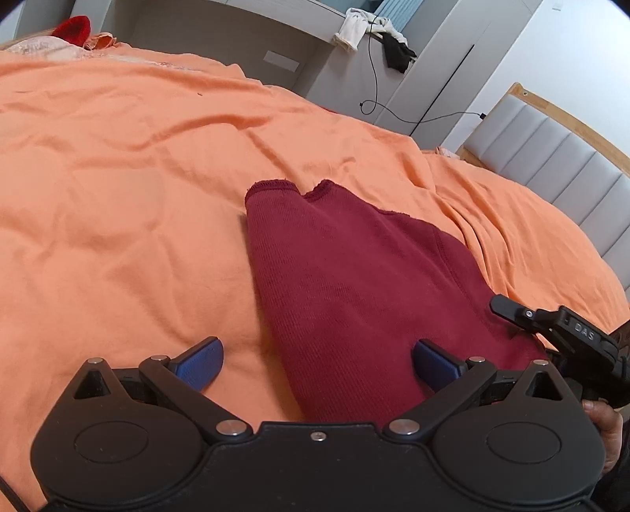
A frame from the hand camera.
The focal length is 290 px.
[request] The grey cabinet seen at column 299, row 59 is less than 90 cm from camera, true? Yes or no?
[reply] no
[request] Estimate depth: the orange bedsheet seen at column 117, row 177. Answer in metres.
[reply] Around 0.168 m.
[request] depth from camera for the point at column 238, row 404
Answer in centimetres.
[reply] 11.7 cm, roughly.
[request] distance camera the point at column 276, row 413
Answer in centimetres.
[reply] That's 12.3 cm.
